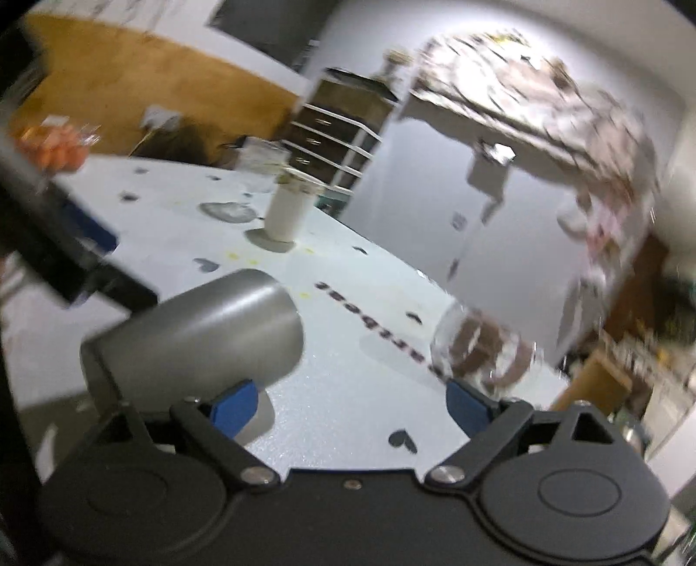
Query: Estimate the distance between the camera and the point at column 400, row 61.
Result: 41.6 inches
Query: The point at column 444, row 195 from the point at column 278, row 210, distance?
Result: 36.6 inches
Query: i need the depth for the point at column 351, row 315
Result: 15.3 inches
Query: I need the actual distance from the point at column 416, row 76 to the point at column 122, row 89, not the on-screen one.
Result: 45.5 inches
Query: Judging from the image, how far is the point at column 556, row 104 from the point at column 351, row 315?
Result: 46.5 inches
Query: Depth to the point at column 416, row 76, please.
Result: 43.8 inches
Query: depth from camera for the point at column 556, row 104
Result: 34.4 inches
